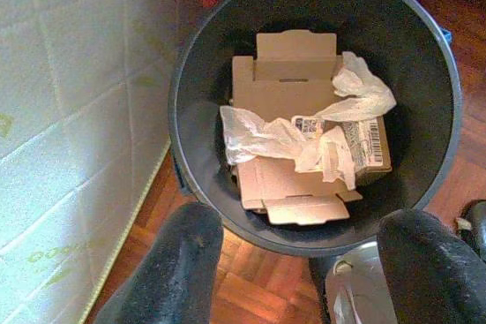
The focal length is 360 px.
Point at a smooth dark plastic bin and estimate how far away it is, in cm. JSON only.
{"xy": [189, 72], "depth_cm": 37.9}
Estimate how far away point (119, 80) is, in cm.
40.4
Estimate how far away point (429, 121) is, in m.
0.396
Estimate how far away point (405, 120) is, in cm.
45.2
